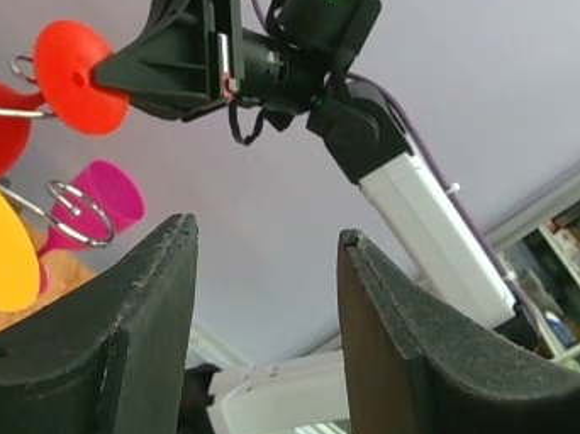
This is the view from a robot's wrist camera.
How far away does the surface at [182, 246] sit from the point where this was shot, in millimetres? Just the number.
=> 125
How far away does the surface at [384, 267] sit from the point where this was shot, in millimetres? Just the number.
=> 113
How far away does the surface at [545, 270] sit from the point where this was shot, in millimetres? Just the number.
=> 4467
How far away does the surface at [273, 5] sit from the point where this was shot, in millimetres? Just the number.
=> 522
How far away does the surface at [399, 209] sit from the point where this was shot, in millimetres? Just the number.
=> 561
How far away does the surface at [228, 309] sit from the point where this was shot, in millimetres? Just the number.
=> 1027
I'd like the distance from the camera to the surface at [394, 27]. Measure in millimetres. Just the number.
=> 795
